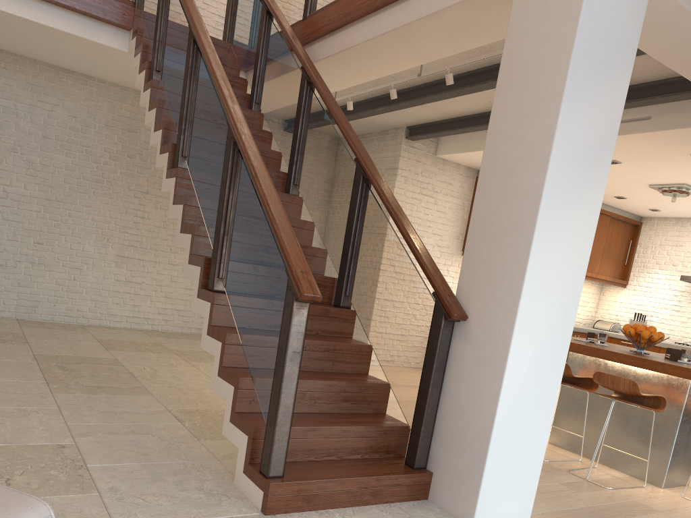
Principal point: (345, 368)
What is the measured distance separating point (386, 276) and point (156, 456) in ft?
5.57

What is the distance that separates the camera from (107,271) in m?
7.27

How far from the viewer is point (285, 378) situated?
2.68 m

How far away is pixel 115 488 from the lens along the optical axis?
274 centimetres

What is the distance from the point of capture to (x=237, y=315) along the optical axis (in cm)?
322

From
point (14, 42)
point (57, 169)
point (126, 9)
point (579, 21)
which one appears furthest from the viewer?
point (57, 169)

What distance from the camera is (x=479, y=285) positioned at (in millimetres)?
3030

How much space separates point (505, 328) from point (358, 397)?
1.00 meters

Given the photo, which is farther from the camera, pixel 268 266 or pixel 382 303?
pixel 382 303

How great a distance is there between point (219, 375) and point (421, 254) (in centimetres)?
131

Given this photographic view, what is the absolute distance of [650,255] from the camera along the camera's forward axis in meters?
9.39

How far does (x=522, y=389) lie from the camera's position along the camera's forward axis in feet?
9.70

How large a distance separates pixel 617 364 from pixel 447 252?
12.7ft

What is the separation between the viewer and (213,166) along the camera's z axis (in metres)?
3.65

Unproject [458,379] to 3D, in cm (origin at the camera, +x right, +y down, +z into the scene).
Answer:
(60, 6, 312)

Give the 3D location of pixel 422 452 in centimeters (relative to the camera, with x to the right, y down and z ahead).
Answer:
(43, 47, 325)

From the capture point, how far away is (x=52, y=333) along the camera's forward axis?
20.8 ft

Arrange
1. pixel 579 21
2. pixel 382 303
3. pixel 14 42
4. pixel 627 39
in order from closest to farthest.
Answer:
pixel 579 21 < pixel 627 39 < pixel 382 303 < pixel 14 42

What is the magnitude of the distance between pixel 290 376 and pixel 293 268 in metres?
0.49

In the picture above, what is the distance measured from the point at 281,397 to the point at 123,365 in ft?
10.5

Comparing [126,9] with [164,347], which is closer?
[126,9]

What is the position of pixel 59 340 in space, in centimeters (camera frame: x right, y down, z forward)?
(-294, -29, 604)

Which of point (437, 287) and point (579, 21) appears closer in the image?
point (579, 21)
